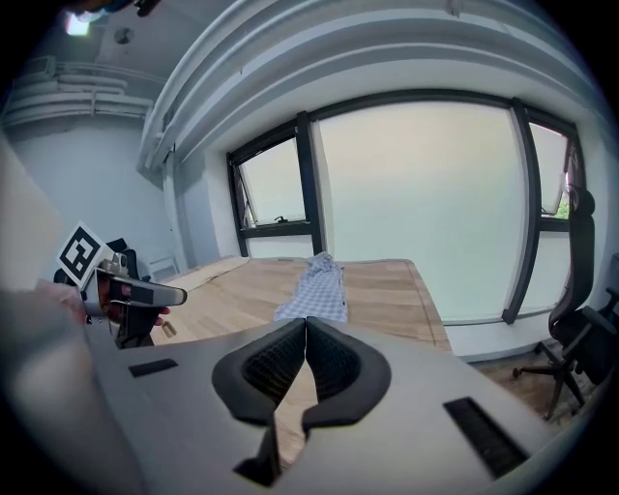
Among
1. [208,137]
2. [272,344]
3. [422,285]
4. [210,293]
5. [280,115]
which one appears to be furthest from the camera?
[208,137]

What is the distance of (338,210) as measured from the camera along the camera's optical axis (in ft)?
3.527

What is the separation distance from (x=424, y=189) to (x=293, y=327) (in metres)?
1.118

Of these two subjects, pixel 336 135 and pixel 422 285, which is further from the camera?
pixel 336 135

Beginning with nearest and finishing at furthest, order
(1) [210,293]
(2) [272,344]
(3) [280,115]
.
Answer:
(2) [272,344] → (1) [210,293] → (3) [280,115]

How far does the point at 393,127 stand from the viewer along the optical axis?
74.5 cm

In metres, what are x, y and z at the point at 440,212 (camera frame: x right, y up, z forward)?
(0.886, 0.220, 0.755)

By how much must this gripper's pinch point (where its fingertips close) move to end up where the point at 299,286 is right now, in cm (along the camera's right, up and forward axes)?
(-2.0, -10.2, 43.0)

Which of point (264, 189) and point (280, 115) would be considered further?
point (264, 189)

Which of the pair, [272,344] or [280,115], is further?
[280,115]

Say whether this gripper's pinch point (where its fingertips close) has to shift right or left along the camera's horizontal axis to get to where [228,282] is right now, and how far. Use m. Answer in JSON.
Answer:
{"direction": "left", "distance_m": 0.372}

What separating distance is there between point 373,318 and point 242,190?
1665 millimetres

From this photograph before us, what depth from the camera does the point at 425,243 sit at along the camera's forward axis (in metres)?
0.848

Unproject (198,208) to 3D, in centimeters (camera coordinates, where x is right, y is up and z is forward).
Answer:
(-117.3, 40.5, 136.1)

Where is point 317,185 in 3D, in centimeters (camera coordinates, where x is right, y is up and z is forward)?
(8.2, 44.3, 102.6)

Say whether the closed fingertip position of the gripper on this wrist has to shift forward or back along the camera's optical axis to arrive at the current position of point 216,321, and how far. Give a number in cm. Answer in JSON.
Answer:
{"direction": "forward", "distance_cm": 26.5}

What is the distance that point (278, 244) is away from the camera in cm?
137.7

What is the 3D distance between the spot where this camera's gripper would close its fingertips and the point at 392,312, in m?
0.340

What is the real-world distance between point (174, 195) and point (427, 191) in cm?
248.5

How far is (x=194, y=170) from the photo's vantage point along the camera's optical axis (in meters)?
1.277

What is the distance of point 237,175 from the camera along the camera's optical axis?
1418mm

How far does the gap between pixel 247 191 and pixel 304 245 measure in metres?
0.919

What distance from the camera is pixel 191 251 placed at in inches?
64.37

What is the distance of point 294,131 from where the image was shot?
3.237 ft

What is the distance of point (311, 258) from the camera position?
664 mm

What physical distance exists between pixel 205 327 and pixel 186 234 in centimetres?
180.3

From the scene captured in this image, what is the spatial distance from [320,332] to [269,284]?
0.540 meters
